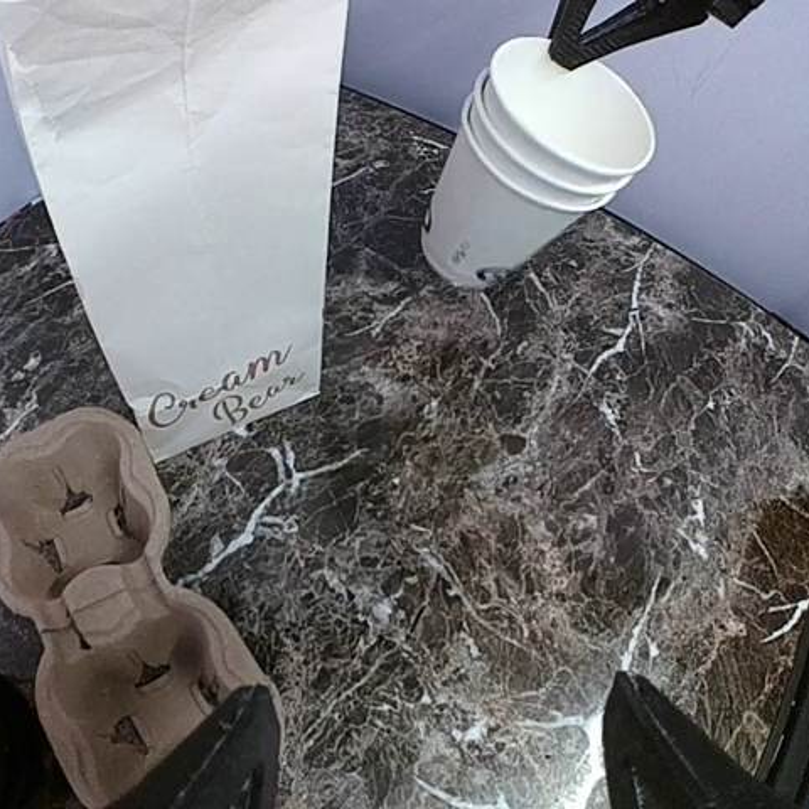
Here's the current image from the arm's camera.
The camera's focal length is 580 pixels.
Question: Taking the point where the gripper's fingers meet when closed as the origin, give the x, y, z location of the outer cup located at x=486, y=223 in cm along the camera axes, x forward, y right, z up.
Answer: 18.0, 2.6, 14.4

